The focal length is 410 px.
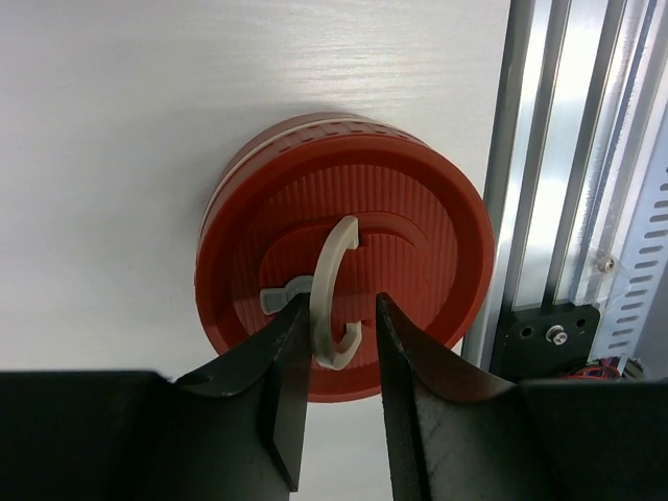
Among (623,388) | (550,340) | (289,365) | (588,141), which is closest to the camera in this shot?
(623,388)

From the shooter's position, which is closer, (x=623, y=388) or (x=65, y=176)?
(x=623, y=388)

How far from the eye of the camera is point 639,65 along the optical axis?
8.10 inches

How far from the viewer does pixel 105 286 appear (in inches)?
7.75

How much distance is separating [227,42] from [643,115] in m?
0.218

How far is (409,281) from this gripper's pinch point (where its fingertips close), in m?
0.028

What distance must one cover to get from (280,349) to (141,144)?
0.419 feet

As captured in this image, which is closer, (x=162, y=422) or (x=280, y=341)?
(x=162, y=422)

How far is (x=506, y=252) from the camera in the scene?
241 mm

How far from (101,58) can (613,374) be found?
0.372m

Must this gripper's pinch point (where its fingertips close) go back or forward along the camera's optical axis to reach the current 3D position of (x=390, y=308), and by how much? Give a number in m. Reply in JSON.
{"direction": "back", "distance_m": 0.025}

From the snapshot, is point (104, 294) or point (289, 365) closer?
point (289, 365)

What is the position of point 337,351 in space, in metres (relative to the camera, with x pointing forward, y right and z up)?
(0.148, -0.001, -0.036)

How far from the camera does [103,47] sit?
15.6cm

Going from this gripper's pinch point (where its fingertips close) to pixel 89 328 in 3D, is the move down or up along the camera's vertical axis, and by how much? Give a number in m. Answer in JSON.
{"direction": "down", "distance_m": 0.020}

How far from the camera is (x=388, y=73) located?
7.20 inches

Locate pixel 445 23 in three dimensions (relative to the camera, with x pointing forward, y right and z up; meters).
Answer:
(0.179, 0.047, 0.101)

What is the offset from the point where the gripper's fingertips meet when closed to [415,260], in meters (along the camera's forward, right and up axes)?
(0.004, 0.028, 0.016)

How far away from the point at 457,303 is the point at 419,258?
32 mm

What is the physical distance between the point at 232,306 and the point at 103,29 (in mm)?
116

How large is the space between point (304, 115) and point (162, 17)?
6.6 cm

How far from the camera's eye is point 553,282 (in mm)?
259

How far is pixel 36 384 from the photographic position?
3.5 cm

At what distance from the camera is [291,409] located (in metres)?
0.092

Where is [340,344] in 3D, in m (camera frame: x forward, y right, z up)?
(0.154, 0.001, -0.035)

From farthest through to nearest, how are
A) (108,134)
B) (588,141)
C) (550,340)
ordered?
(550,340) > (588,141) > (108,134)

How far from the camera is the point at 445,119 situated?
0.650 feet
